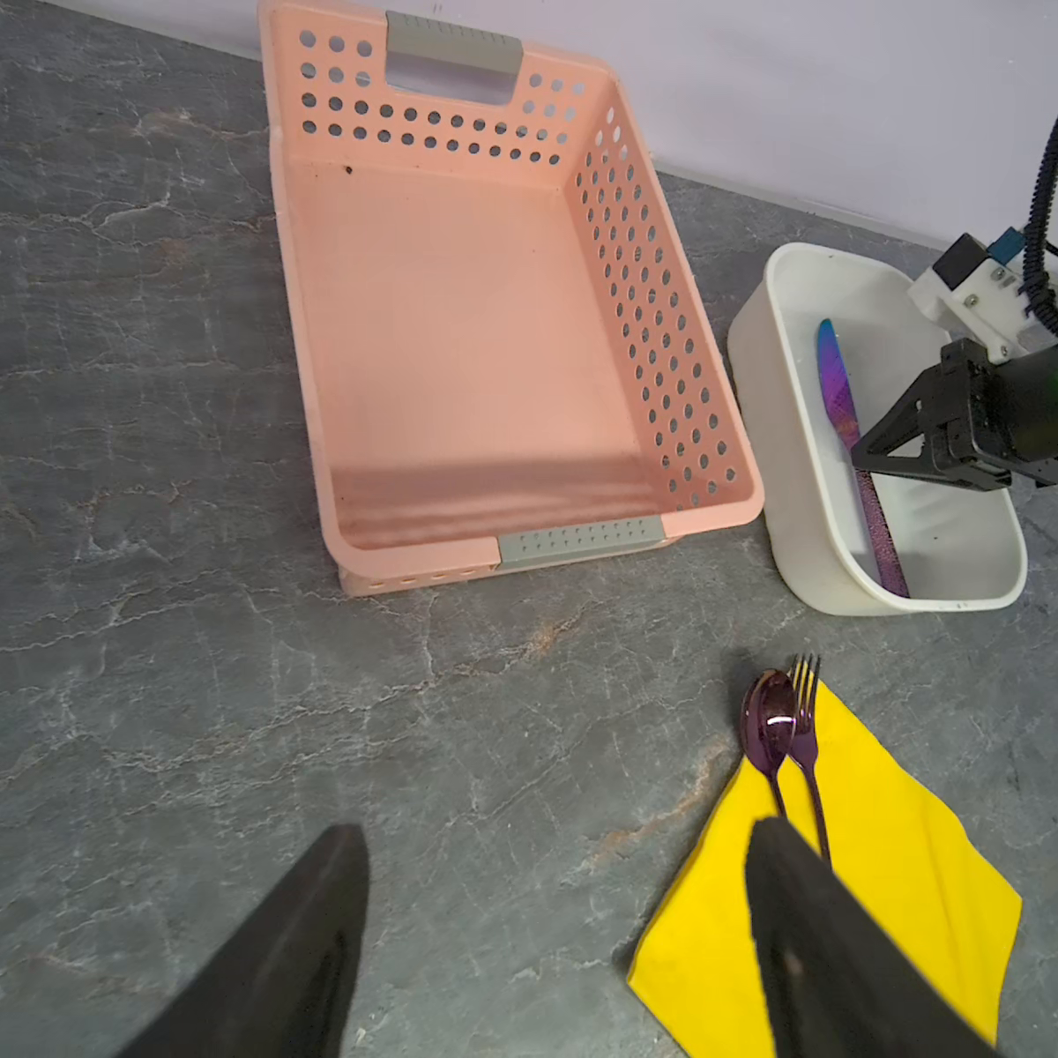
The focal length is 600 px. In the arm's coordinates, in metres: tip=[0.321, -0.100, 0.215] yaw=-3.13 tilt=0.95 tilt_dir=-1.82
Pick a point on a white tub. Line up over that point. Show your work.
White tub: at (956, 531)
Spot straight below the gripper: (387, 834)
Offset right in the picture ~ 0.373 m
Offset up in the picture ~ 0.176 m
Picture right, in the arm's axes = (cos(yaw), sin(yaw)) = (cos(-3.13), sin(-3.13)) = (-1.000, -0.012)
Picture up, in the arm's axes = (-sin(yaw), cos(yaw)) = (0.012, -1.000)
Move = offset right * picture right + offset up * picture up = 0.373 * (-1.000, -0.012) + 0.176 * (0.012, -1.000) = (-0.371, -0.180) m
Goal = tip + move = (0.321, -0.100) + (-0.371, -0.180) = (-0.050, -0.280) m
Length of the move = sqrt((-0.371)**2 + (-0.180)**2) = 0.412 m
Lined up already (within 0.02 m)? 0.412 >= 0.02, so no
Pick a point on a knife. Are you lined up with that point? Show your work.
Knife: at (832, 376)
Spot straight below the gripper: (387, 834)
Offset right in the picture ~ 0.299 m
Offset up in the picture ~ 0.290 m
Picture right, in the arm's axes = (cos(yaw), sin(yaw)) = (cos(-3.13), sin(-3.13)) = (-1.000, -0.012)
Picture up, in the arm's axes = (-sin(yaw), cos(yaw)) = (0.012, -1.000)
Move = offset right * picture right + offset up * picture up = 0.299 * (-1.000, -0.012) + 0.290 * (0.012, -1.000) = (-0.296, -0.294) m
Goal = tip + move = (0.321, -0.100) + (-0.296, -0.294) = (0.025, -0.394) m
Length of the move = sqrt((-0.296)**2 + (-0.294)**2) = 0.417 m
Lined up (within 0.02 m)? 0.417 >= 0.02, so no
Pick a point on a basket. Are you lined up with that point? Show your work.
Basket: at (527, 431)
Spot straight below the gripper: (387, 834)
Offset right in the picture ~ 0.061 m
Offset up in the picture ~ 0.205 m
Picture right, in the arm's axes = (cos(yaw), sin(yaw)) = (cos(-3.13), sin(-3.13)) = (-1.000, -0.012)
Picture up, in the arm's axes = (-sin(yaw), cos(yaw)) = (0.012, -1.000)
Move = offset right * picture right + offset up * picture up = 0.061 * (-1.000, -0.012) + 0.205 * (0.012, -1.000) = (-0.059, -0.206) m
Goal = tip + move = (0.321, -0.100) + (-0.059, -0.206) = (0.262, -0.306) m
Length of the move = sqrt((-0.059)**2 + (-0.206)**2) = 0.214 m
Lined up (within 0.02 m)? 0.214 >= 0.02, so no
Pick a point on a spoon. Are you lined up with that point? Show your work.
Spoon: at (768, 703)
Spot straight below the gripper: (387, 834)
Offset right in the picture ~ 0.199 m
Offset up in the picture ~ 0.060 m
Picture right, in the arm's axes = (cos(yaw), sin(yaw)) = (cos(-3.13), sin(-3.13)) = (-1.000, -0.012)
Picture up, in the arm's axes = (-sin(yaw), cos(yaw)) = (0.012, -1.000)
Move = offset right * picture right + offset up * picture up = 0.199 * (-1.000, -0.012) + 0.060 * (0.012, -1.000) = (-0.198, -0.062) m
Goal = tip + move = (0.321, -0.100) + (-0.198, -0.062) = (0.123, -0.162) m
Length of the move = sqrt((-0.198)**2 + (-0.062)**2) = 0.207 m
Lined up (within 0.02 m)? 0.207 >= 0.02, so no
